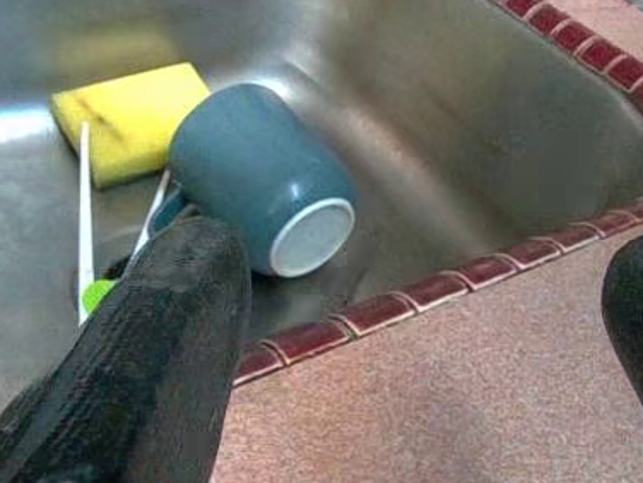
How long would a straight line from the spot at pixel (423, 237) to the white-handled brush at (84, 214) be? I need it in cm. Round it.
20 cm

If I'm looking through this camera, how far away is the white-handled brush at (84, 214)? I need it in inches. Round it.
15 in

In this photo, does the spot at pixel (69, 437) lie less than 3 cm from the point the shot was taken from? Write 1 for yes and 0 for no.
0

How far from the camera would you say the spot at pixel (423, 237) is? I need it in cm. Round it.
44 cm

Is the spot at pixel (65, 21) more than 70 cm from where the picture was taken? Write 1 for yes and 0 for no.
0

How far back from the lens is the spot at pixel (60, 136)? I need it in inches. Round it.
17 in

